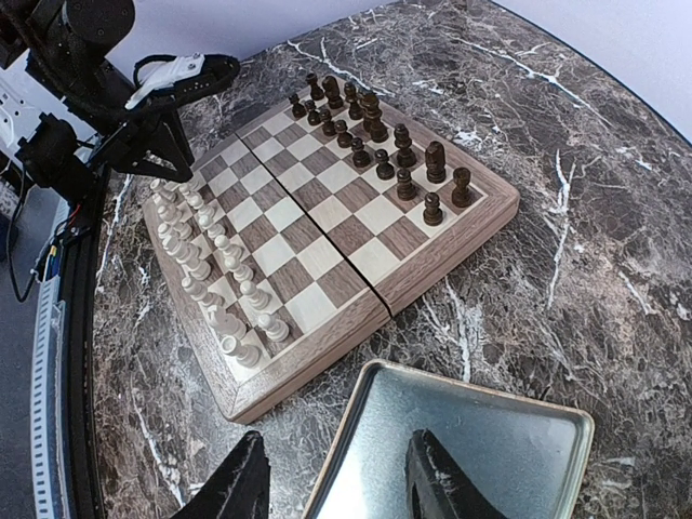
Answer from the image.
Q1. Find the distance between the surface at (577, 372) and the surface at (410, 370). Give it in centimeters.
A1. 12.4cm

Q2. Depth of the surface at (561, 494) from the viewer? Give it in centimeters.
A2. 17.8cm

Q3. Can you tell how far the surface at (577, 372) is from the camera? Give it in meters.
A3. 0.216m

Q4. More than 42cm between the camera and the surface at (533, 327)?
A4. Nope

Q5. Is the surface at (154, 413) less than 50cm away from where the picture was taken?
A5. Yep

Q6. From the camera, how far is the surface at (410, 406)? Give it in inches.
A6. 9.4in

